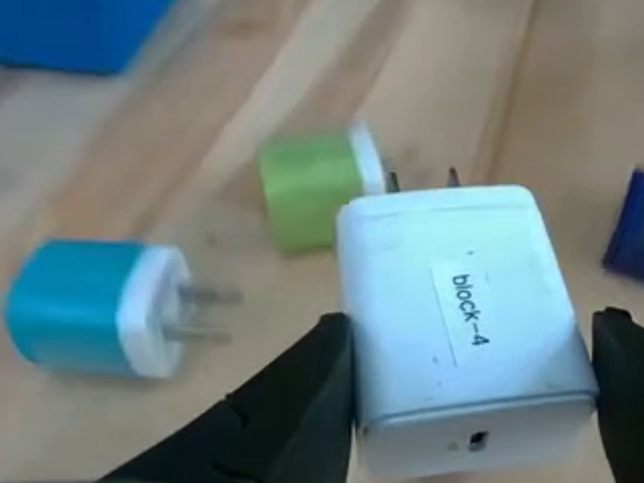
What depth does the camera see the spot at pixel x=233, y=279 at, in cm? 20.2 centimetres
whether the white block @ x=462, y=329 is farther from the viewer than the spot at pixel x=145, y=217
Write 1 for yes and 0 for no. 0
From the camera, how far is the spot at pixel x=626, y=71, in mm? 261 millimetres
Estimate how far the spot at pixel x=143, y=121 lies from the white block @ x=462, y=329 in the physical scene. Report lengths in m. 0.186 metres
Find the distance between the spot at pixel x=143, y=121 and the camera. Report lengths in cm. 25.4 centimetres
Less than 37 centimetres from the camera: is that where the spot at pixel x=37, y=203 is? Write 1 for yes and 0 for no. 1
